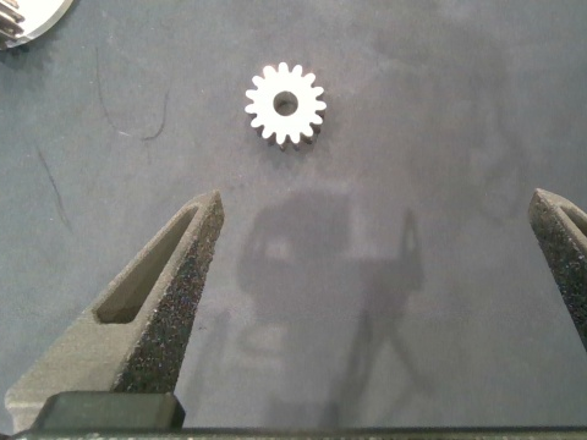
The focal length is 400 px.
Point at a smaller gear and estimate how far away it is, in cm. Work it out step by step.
Pixel: (286, 108)
Opposite edges: (268, 139), (301, 72)
Span in pixels = √((301 − 268)² + (139 − 72)²) = 75 px
True span ≈ 4.6 cm
Distance = focal length × true span ÷ span in pixels = 400 × 4.6 ÷ 75 = 24.5 cm
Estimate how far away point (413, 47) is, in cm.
27.6
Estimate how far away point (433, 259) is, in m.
0.287
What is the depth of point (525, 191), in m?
0.288
